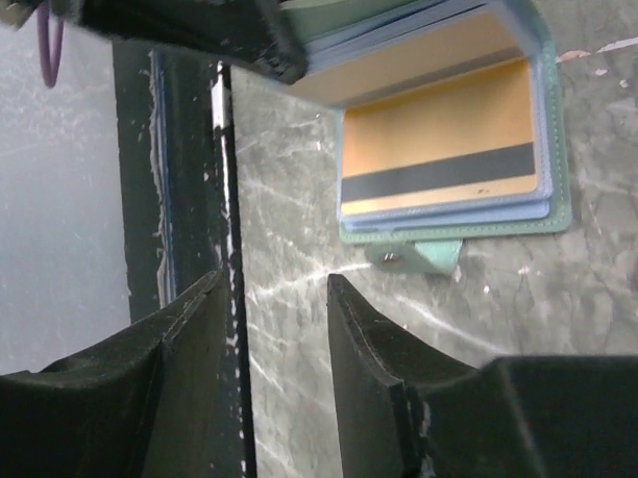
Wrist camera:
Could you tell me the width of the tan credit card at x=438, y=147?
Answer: 5.2cm.
